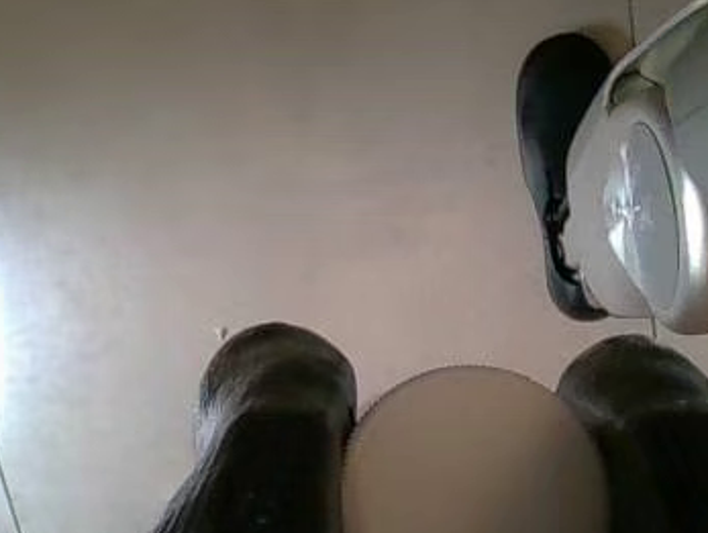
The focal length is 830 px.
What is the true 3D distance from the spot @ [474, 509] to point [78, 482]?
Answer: 74.6cm
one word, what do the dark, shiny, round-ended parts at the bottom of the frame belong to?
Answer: Gripper
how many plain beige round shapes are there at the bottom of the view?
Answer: There is one beige round shape.
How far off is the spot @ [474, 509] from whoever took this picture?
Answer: 7.7cm
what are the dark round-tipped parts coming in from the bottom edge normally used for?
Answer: They're used to grip and hold objects.
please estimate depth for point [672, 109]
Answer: 22.6cm
